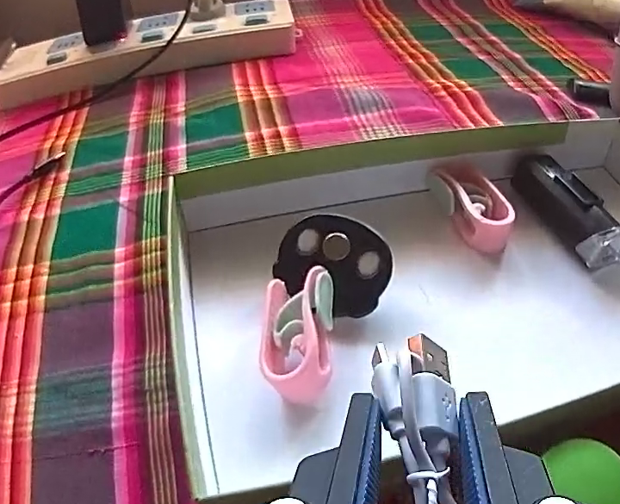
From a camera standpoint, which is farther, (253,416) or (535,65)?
(535,65)

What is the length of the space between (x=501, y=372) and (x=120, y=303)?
163mm

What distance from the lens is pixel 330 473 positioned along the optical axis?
0.296 feet

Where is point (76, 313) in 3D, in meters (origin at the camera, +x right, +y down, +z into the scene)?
(-0.107, 0.026, 0.223)

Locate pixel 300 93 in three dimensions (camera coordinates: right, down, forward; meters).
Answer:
(-0.008, -0.104, 0.340)

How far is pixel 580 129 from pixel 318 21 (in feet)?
0.920

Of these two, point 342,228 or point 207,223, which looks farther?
point 207,223

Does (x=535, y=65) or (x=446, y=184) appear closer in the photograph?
(x=446, y=184)

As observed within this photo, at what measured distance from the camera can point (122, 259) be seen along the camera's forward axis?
0.801 ft

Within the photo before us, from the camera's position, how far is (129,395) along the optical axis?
0.633 feet

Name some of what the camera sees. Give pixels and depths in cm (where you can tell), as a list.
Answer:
- black disc (336, 262): 20.9 cm
- black torch (573, 210): 22.2 cm
- bundled white cable (424, 421)

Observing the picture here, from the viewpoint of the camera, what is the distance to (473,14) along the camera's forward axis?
47.2 centimetres

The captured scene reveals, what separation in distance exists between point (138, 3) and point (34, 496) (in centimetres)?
51.0

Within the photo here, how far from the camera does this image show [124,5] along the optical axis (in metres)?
0.375

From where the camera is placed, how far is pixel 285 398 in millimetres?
184

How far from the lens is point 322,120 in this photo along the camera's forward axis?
1.047ft

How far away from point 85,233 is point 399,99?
0.210 m

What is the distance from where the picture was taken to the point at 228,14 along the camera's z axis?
0.405 m
